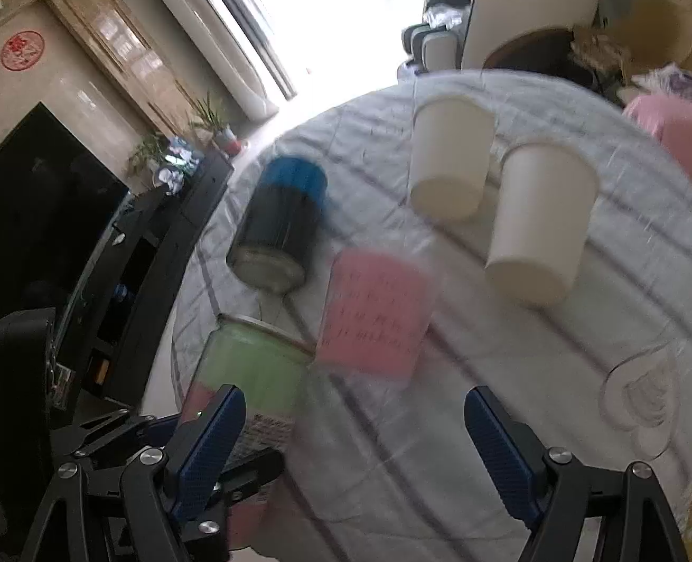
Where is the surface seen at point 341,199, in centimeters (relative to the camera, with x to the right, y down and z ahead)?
(-0.4, -7.7, 30.2)

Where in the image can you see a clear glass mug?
(645, 403)

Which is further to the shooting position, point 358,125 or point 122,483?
point 358,125

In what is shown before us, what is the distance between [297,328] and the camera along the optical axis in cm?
24.2

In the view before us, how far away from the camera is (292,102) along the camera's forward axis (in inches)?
92.14

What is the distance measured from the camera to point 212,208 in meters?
1.790

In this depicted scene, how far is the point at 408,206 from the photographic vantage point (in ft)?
0.878

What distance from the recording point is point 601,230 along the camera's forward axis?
18.3 cm

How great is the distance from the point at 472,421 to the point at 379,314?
0.074 meters

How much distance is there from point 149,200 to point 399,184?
1.654 meters

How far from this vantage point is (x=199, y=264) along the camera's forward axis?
13.50 inches

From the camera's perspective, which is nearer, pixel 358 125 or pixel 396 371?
pixel 396 371

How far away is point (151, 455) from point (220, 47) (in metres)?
2.657

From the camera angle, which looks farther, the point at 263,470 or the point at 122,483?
the point at 263,470

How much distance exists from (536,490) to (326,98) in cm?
251.4

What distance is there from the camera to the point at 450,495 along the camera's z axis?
14.0 cm

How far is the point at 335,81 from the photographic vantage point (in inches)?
90.17

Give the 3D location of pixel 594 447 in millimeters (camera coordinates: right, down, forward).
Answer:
(135, 87, 120)
